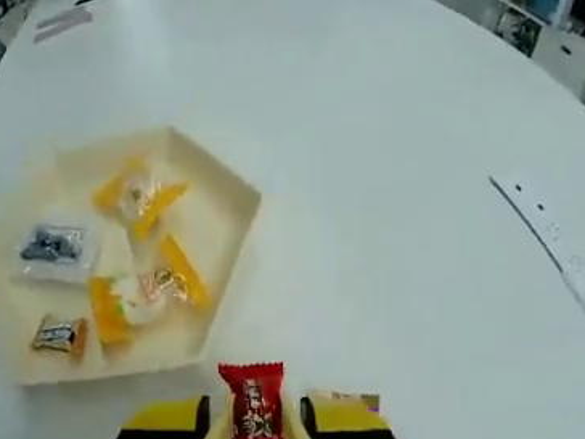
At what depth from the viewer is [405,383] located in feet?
0.62

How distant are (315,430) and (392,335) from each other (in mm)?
146

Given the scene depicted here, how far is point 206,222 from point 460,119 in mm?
336

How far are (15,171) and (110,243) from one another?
0.19 metres

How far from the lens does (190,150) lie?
256mm

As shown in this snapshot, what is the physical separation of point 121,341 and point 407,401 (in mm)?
181

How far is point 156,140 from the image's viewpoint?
26.6cm

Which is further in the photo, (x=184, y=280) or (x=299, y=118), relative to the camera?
(x=299, y=118)

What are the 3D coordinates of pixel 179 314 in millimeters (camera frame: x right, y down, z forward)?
(-69, 58, 193)

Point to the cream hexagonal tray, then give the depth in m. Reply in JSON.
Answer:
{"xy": [225, 225], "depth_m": 0.237}

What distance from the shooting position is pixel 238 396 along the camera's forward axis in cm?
11.5

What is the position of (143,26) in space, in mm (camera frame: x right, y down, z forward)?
(-262, -366, 511)

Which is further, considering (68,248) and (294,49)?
(294,49)

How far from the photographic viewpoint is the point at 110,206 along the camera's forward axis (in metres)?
0.23

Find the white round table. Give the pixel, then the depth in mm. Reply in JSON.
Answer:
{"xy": [425, 148], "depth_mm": 331}

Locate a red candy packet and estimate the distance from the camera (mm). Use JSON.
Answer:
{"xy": [257, 402], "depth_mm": 114}

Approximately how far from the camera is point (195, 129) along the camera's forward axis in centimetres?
31.7

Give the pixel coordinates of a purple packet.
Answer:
[357,402]

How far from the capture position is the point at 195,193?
0.25 meters

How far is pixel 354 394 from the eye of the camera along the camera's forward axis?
0.596ft

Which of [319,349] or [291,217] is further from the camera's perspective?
[291,217]
